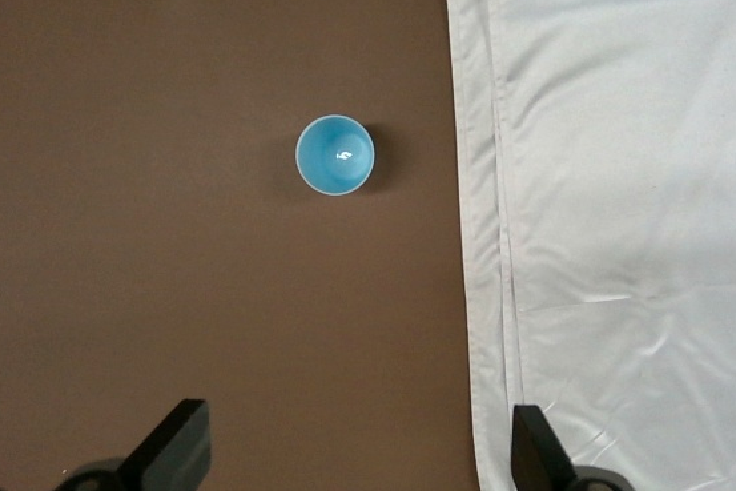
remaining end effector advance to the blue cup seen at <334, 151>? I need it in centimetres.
roughly 42.4 centimetres
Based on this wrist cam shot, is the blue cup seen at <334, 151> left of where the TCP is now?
yes
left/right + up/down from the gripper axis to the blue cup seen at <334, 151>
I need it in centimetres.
left 5.7 centimetres; up 11.7 centimetres
